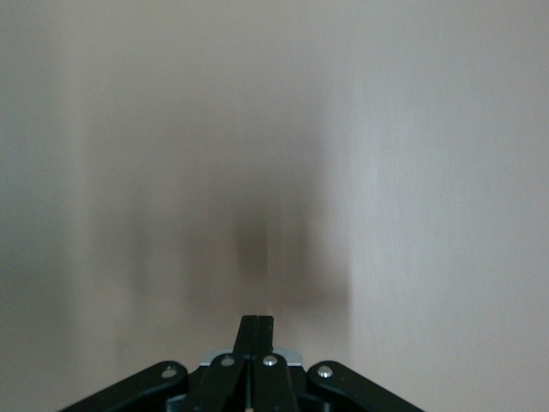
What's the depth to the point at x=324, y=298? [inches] The point at x=324, y=298 sits about 6.3 in away.
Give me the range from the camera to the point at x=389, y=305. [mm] About 158 mm from the camera.
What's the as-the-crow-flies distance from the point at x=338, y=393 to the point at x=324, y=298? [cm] About 6.3 cm apart.
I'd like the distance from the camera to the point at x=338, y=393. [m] Approximately 0.099 m.
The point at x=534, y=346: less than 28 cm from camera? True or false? True
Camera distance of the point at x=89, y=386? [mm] About 174 mm from the camera.
